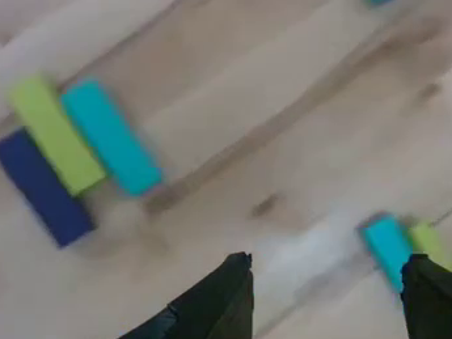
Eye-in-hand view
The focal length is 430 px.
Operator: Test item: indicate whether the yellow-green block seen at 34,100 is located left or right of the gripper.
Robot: Looks like left.
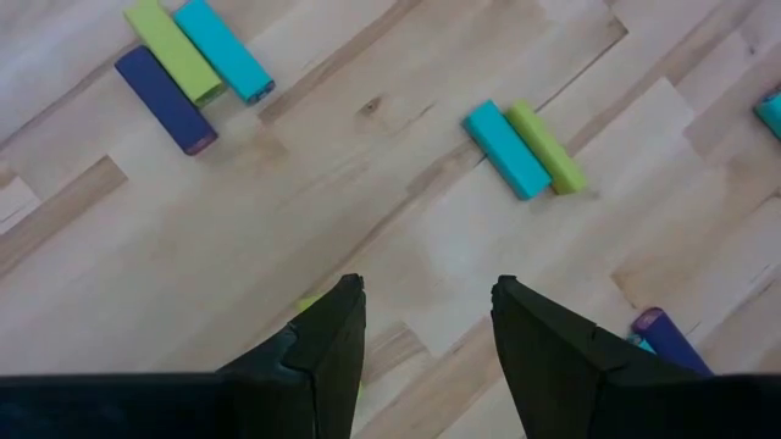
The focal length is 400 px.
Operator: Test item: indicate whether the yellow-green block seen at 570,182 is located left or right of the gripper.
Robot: Looks like right.
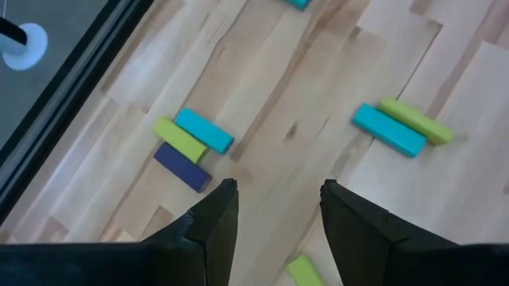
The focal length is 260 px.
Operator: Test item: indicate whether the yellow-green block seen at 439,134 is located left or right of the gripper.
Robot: Looks like right.
